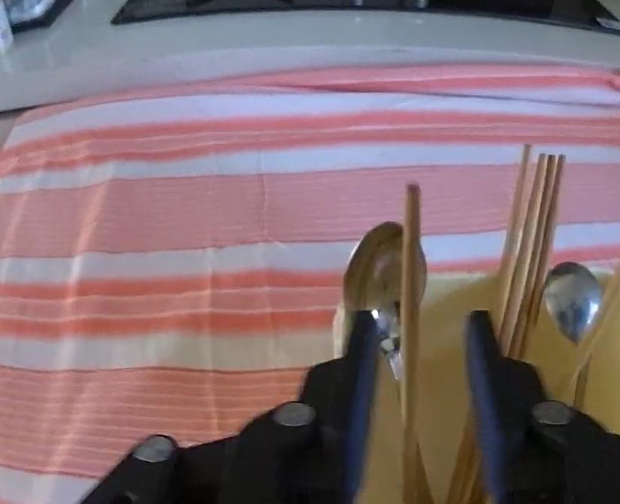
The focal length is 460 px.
Q1. dist the point at x=518, y=274 to the point at x=359, y=342 (cm)? A rough figure will do.
A1. Approximately 13 centimeters

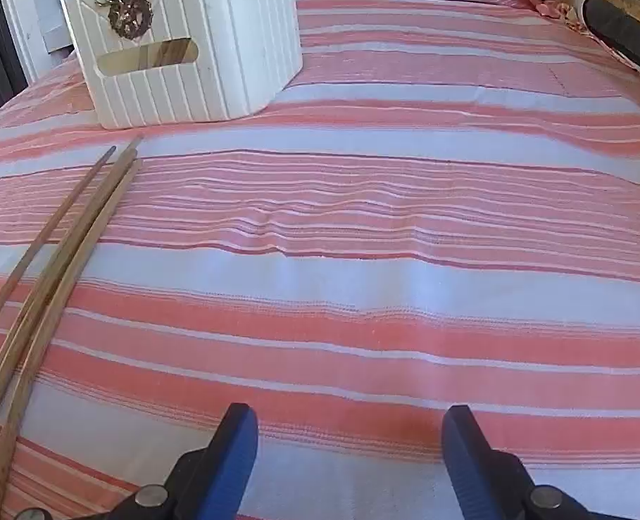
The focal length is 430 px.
Q2. dist the point at x=484, y=470 to the point at x=224, y=343 (cm)? A rough figure will do.
A2. Approximately 10 centimeters

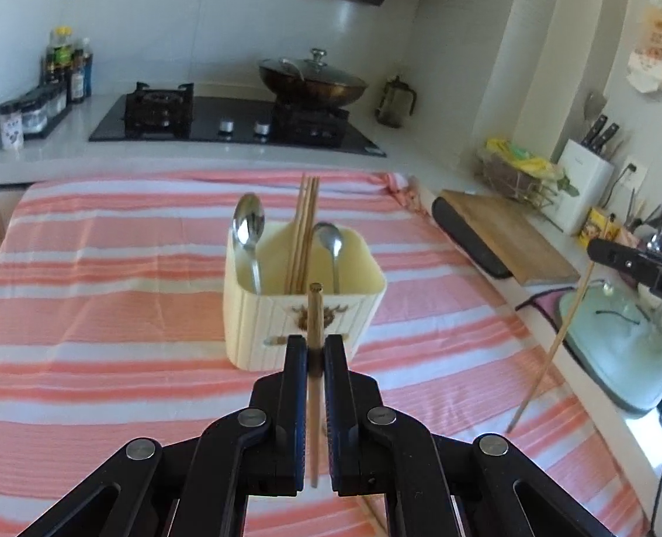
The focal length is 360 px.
Q3. dist the point at x=143, y=240 to the point at x=302, y=332 (cm)? A rough figure will do.
A3. Approximately 32 centimeters

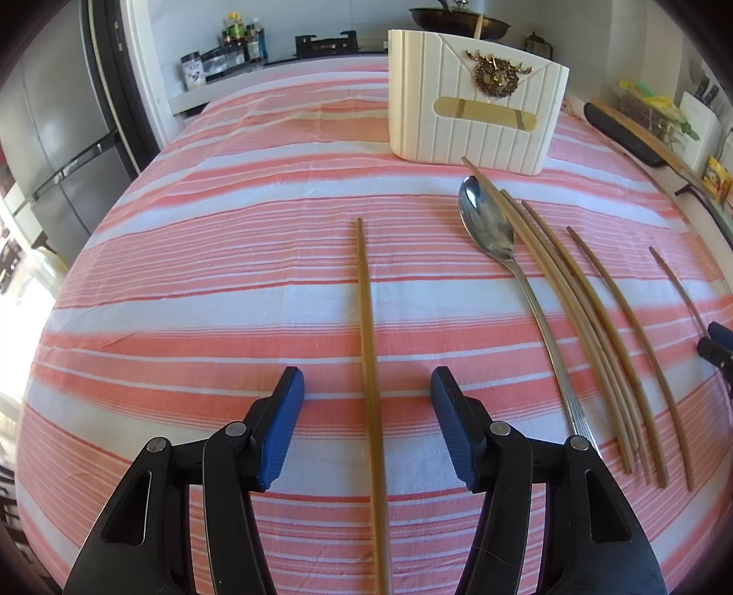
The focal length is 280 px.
Q4. dist the point at x=335, y=425 to the point at x=327, y=220 (cm)? A rough figure will do.
A4. Approximately 13 centimeters

